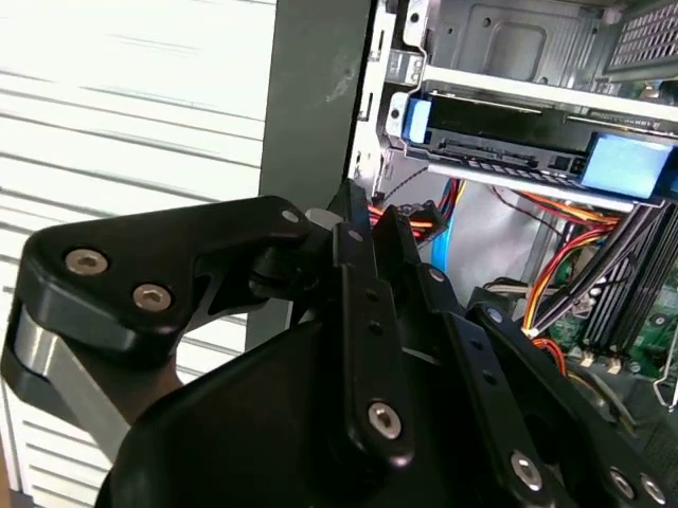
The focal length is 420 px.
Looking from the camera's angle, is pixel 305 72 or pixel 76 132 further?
pixel 76 132

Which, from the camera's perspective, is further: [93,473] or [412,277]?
[93,473]

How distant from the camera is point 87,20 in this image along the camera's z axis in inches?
13.94

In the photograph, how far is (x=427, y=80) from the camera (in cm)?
17.0

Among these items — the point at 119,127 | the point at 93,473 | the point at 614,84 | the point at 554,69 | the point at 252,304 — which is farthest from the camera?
the point at 93,473

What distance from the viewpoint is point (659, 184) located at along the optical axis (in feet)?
0.544

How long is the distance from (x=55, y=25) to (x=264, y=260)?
0.396 metres

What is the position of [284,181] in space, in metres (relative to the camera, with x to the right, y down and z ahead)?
(-0.023, -0.030, 0.178)

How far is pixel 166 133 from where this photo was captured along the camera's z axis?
1.224 ft

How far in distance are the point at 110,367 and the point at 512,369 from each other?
8.7 centimetres

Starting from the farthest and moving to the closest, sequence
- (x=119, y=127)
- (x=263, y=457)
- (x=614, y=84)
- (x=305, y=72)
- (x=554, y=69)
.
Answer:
(x=119, y=127) → (x=554, y=69) → (x=614, y=84) → (x=305, y=72) → (x=263, y=457)

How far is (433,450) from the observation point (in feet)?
0.232

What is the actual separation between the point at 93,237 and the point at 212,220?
0.086 ft

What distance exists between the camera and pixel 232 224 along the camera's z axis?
0.324ft

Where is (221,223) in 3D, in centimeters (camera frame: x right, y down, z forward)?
(-2.7, -0.6, 9.7)

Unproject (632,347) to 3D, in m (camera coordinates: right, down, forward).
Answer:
(0.233, 0.076, 0.327)

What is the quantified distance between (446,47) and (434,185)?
0.101 m

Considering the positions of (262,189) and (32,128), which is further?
(32,128)

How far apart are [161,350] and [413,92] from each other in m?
0.144

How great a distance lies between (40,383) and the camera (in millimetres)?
76

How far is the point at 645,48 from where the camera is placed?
0.736ft

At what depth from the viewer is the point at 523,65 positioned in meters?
0.292

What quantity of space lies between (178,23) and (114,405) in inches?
14.14
